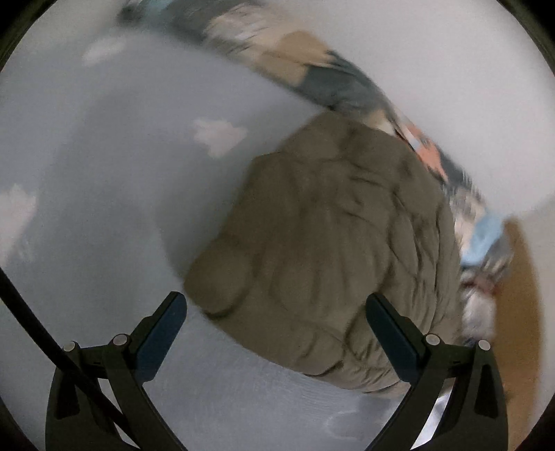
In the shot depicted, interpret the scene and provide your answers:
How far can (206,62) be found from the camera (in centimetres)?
34.1

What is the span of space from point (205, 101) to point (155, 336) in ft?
1.142

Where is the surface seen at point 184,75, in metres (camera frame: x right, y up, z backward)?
(-0.171, 0.293, -0.294)

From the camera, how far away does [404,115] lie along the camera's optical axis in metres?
0.721

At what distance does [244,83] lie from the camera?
369 millimetres

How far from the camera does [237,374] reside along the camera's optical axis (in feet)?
0.563

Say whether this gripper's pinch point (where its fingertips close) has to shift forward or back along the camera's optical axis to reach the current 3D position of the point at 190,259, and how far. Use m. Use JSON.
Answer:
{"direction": "forward", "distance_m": 0.063}

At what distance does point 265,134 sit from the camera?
327 millimetres

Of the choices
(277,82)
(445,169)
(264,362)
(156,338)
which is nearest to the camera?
(156,338)

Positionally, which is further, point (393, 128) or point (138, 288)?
point (393, 128)

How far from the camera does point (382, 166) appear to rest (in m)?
0.225

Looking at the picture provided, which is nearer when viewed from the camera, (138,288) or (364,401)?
(138,288)

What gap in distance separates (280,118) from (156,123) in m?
0.232

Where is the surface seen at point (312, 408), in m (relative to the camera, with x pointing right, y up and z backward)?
(0.042, -0.206, -0.183)

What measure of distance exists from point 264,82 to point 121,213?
42.2 centimetres

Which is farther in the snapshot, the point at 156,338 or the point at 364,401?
the point at 364,401

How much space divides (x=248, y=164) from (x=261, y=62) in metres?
0.315

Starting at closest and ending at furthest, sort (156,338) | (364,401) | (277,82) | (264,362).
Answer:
1. (156,338)
2. (264,362)
3. (364,401)
4. (277,82)

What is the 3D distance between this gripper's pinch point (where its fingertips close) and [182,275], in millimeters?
102

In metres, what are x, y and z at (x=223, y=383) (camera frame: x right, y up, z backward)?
(-0.050, -0.145, -0.163)

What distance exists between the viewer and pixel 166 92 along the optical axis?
0.259 meters

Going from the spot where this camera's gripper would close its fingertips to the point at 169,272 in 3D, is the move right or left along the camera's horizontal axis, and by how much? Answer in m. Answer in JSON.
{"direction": "left", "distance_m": 0.098}

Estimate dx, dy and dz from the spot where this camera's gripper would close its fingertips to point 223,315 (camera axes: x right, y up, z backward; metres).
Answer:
(-0.037, -0.025, -0.011)

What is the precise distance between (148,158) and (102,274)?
0.140 meters

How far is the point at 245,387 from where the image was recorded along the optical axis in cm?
16.9

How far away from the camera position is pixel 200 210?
0.219 metres
